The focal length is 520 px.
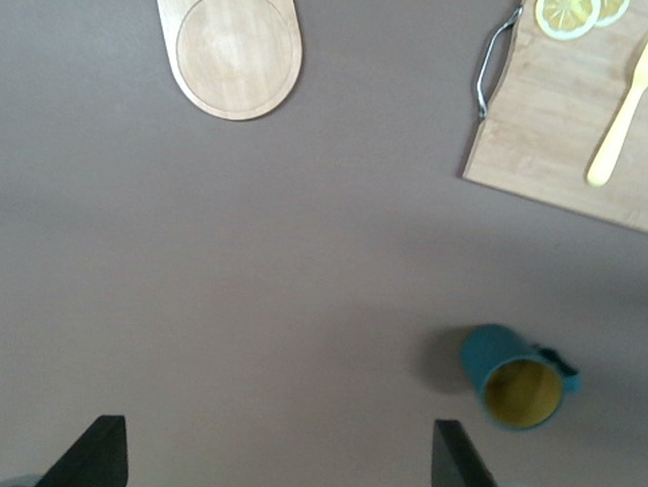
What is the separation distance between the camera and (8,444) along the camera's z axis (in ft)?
2.074

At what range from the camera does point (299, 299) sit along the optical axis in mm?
594

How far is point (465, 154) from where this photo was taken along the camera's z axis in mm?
562

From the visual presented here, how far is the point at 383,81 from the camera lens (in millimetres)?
547

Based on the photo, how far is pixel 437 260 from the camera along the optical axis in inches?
23.06

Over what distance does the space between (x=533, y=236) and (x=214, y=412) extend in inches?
16.65

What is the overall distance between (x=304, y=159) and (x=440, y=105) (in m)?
0.154

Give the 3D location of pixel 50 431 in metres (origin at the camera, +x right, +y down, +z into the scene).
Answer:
(-0.338, 0.232, 0.628)

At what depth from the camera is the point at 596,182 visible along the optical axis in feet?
1.794

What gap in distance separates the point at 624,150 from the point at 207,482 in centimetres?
61.2

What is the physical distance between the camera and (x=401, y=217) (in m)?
0.576

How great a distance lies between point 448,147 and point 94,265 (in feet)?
1.360

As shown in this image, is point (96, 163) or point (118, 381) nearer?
point (96, 163)

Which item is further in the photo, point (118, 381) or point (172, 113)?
point (118, 381)

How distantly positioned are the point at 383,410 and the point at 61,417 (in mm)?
394

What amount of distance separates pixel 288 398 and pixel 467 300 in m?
0.239

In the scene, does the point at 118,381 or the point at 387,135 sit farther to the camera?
the point at 118,381

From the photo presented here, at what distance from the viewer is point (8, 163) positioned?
0.562 meters

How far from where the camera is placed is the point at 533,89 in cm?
53.2

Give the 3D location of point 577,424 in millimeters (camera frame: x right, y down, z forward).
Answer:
(305, 218, 627)

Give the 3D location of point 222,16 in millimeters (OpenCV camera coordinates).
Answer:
(-102, -228, 524)
